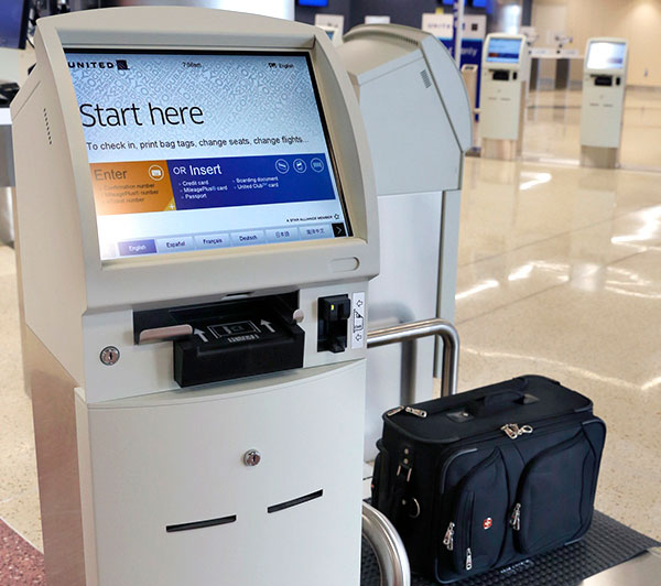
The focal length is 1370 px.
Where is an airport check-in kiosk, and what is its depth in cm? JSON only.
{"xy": [410, 196], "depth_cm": 303.4}
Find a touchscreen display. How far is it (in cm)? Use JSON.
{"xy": [205, 150], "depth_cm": 200.0}
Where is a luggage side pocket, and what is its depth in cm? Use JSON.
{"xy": [476, 520], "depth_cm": 253.7}
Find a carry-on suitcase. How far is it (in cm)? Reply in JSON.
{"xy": [489, 475], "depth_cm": 253.0}
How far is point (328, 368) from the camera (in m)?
2.08
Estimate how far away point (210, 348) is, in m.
1.97
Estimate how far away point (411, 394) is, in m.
3.23
